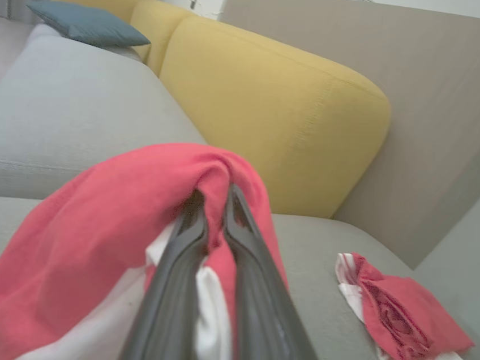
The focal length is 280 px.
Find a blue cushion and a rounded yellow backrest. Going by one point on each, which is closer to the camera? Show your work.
Blue cushion: at (86, 24), depth ≈ 135.1 cm
Rounded yellow backrest: at (277, 105), depth ≈ 65.5 cm
Compare the depths: 65.5 < 135.1
Closer: rounded yellow backrest
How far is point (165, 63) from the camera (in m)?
1.437
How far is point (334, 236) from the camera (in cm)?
56.8
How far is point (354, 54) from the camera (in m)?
0.860
